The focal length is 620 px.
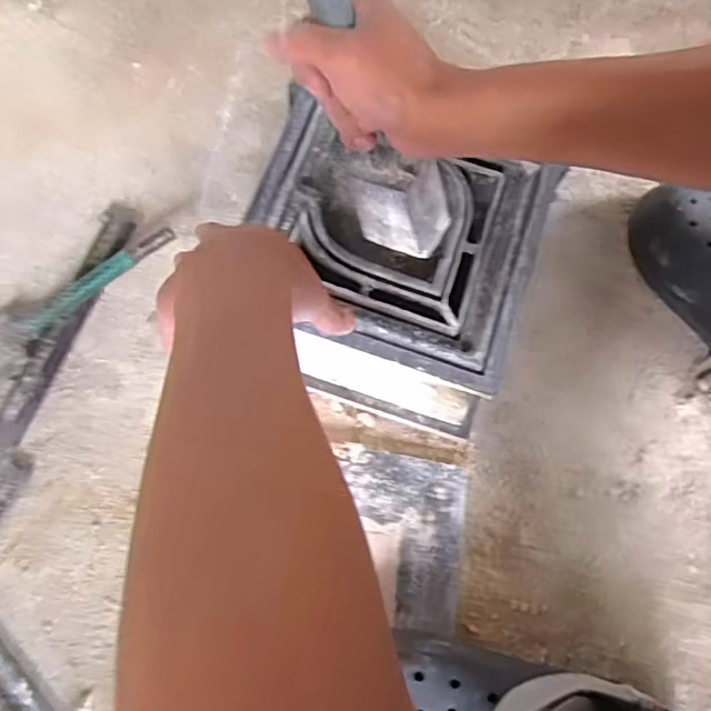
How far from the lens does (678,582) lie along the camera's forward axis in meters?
0.56

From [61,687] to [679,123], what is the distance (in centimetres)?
60.7

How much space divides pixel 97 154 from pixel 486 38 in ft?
1.50

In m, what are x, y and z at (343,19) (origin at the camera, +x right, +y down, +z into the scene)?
(-0.006, -0.182, 0.338)

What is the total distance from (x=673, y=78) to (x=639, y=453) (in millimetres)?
382

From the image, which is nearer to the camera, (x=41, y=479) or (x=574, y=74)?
(x=574, y=74)

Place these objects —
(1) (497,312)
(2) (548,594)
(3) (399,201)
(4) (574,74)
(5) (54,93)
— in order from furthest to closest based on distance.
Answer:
(5) (54,93), (2) (548,594), (1) (497,312), (3) (399,201), (4) (574,74)

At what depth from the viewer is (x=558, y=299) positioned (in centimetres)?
63.7

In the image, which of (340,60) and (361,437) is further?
(361,437)

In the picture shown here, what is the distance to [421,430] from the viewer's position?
23.32 inches

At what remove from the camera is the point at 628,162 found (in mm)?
336

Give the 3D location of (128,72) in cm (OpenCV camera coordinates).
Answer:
(-25.2, -31.4, 69.1)

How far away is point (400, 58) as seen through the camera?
0.34 meters

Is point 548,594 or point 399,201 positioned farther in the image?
point 548,594

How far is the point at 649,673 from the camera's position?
0.53 m

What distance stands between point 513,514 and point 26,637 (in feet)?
1.45

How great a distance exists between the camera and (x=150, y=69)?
0.69m

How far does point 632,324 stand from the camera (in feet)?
2.08

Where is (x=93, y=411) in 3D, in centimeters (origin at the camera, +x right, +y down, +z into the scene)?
(-24.6, 5.3, 58.4)

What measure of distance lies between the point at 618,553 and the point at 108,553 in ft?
1.50

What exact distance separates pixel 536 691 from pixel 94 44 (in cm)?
75.9

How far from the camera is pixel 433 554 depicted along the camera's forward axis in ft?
1.81

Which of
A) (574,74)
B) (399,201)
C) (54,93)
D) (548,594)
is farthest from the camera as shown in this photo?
(54,93)
